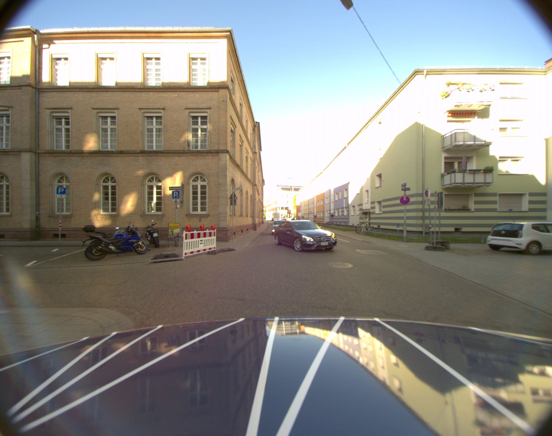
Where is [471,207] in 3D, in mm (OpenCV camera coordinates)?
(14378, -909, 14308)

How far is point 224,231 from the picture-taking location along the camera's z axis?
12537 millimetres

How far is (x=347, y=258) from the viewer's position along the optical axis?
26.1ft

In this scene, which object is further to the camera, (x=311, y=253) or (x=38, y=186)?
(x=38, y=186)

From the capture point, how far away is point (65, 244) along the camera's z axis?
11.8 meters

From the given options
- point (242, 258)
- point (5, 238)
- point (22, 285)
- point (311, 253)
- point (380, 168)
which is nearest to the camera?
point (22, 285)

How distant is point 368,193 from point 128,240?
869 inches

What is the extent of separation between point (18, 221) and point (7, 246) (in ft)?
6.77

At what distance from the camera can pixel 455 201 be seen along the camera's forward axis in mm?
14438

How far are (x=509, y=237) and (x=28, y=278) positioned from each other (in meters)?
18.4

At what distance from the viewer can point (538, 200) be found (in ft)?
46.4

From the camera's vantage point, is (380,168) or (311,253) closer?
(311,253)

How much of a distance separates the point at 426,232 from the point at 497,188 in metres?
6.04

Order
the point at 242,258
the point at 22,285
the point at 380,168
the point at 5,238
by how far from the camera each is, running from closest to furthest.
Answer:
the point at 22,285 < the point at 242,258 < the point at 5,238 < the point at 380,168

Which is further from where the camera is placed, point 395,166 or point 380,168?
point 380,168

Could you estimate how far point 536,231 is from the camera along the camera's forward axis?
338 inches

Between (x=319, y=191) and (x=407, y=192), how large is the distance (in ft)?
112

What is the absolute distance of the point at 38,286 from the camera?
4965 millimetres

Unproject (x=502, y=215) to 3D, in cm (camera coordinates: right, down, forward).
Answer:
(1650, -31, 1418)

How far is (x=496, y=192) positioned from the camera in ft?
46.5

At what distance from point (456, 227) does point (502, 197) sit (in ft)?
14.0

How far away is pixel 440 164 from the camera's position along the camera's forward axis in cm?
1417

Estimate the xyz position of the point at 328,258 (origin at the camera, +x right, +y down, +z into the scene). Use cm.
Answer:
(206, 153, 770)
